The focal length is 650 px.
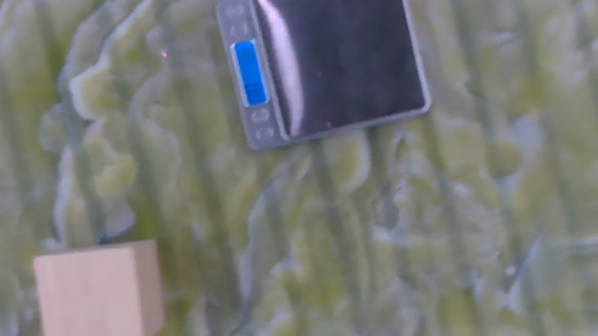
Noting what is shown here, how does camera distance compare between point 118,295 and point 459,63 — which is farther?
point 459,63

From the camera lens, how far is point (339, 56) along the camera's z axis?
44.3 cm

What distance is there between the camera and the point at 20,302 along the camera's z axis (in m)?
0.455

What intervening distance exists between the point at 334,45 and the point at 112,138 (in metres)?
0.166

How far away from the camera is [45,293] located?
0.396 m

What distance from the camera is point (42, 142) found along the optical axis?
18.05 inches

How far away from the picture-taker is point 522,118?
453 mm

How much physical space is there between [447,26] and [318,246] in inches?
7.01

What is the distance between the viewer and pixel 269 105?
1.464ft

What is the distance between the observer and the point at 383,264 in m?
0.452

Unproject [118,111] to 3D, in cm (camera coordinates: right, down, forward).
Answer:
(-12.5, -3.9, 45.9)

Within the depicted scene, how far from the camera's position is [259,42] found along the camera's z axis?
447mm

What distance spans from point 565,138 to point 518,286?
0.358ft

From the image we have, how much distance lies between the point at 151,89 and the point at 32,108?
8.3cm

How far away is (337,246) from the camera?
0.453 meters

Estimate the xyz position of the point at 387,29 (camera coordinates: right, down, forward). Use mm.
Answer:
(60, -93, 443)

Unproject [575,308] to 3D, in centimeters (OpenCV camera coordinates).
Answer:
(19.5, 9.9, 44.8)

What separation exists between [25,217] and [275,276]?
17.8 cm

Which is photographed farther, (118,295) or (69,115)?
(69,115)

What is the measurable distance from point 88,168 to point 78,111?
40 millimetres
